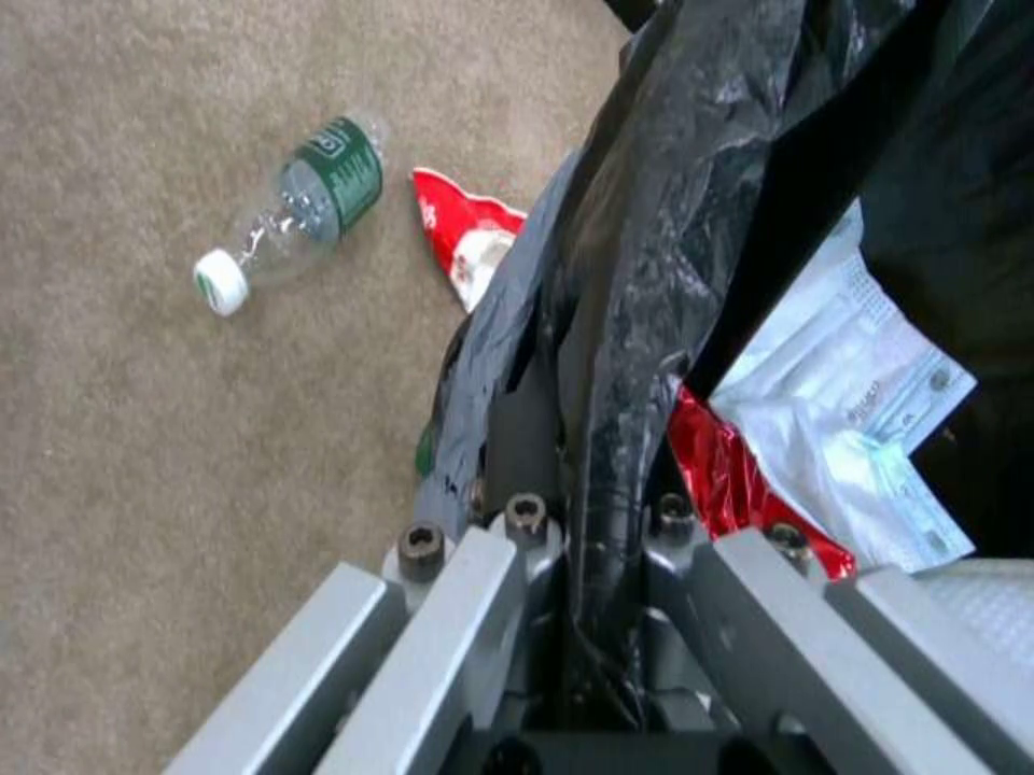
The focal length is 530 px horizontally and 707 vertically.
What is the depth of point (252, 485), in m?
0.366
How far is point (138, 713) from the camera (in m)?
0.300
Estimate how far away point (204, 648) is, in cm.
32.6
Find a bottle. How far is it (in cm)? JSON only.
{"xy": [329, 181], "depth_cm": 39.3}
